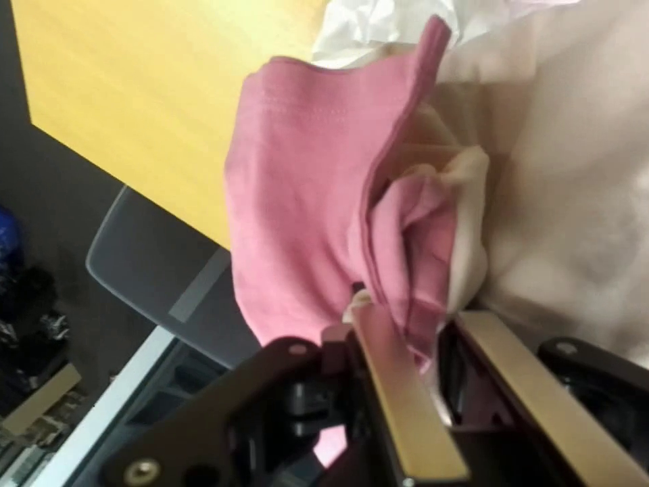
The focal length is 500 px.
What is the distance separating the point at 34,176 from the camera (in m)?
3.066

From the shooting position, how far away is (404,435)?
0.263 feet

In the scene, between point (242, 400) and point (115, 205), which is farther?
point (115, 205)

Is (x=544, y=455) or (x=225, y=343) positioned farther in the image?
(x=225, y=343)

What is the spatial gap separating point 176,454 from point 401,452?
36mm

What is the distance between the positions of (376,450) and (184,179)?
2.863ft

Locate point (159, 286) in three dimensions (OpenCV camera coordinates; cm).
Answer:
(-37.0, 9.7, 110.2)

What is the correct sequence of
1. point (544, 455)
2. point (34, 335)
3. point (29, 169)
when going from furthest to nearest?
1. point (34, 335)
2. point (29, 169)
3. point (544, 455)

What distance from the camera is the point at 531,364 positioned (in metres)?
0.108

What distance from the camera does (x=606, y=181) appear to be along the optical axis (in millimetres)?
149

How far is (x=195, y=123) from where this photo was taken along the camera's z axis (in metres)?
0.782

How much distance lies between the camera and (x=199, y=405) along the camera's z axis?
0.094m

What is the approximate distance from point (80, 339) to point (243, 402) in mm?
5778

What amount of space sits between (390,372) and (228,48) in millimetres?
634

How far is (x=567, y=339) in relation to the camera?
5.14 inches

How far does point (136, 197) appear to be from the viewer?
1.142 m

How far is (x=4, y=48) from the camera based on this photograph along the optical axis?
229.0 centimetres

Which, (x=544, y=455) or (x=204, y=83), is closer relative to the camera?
(x=544, y=455)

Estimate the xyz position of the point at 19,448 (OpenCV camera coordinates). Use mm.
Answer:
(-2846, 1913, 4532)

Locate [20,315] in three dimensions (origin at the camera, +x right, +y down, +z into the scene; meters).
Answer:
(-2.494, 0.592, 3.987)

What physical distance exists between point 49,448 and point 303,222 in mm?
5554

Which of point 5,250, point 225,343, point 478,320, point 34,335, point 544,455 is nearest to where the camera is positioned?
point 544,455

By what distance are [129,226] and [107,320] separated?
3.680 meters
